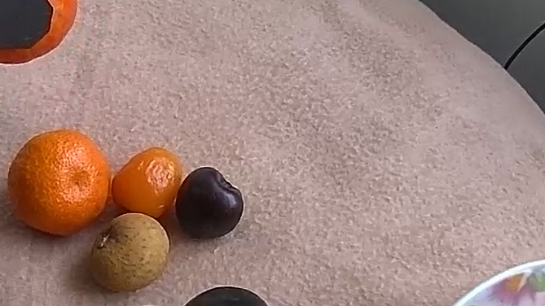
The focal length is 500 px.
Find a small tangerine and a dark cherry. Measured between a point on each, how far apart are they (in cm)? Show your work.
Small tangerine: at (147, 183), depth ≈ 17.5 cm
Dark cherry: at (208, 202), depth ≈ 17.3 cm
Offset across the image ≈ 2.2 cm
Depth offset = 17.5 - 17.3 = 0.2 cm
Straight-line distance = sqrt(offset across the image^2 + depth offset^2) = sqrt(2.2^2 + 0.2^2) = 2.2 cm
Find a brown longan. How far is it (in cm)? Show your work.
Pixel: (129, 252)
Opposite edges: (103, 288), (157, 222)
Apparent size = sqrt((157 - 103)^2 + (288 - 222)^2) = 85 px
Actual size ≈ 2.8 cm
Distance = focal length * actual size / apparent size = 500 * 2.8 / 85 = 16.5 cm
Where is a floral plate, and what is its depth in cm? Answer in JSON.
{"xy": [541, 283], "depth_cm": 14.8}
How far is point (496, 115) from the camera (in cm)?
22.6
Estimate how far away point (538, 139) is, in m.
0.222
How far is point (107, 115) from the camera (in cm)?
20.8
